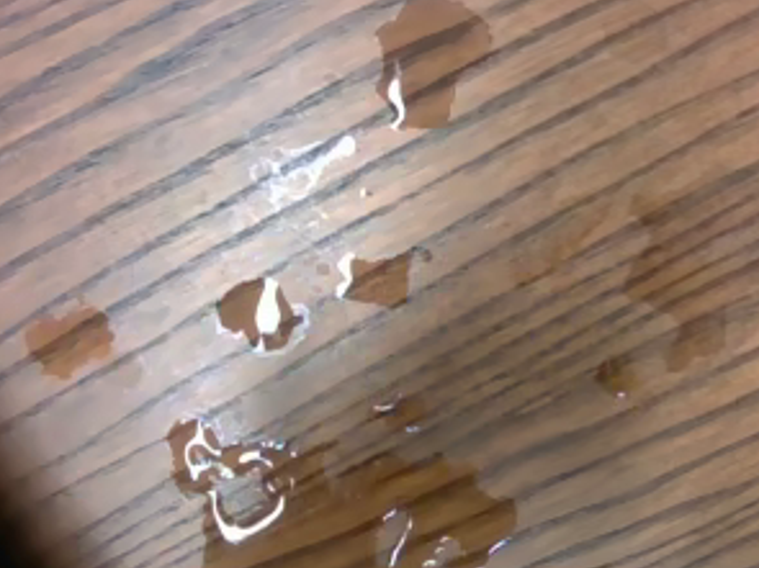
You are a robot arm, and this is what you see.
the puddle at <433, 39> measured width	0.8 inches.
the puddle at <433, 39> z distance from camera	7.4 inches.
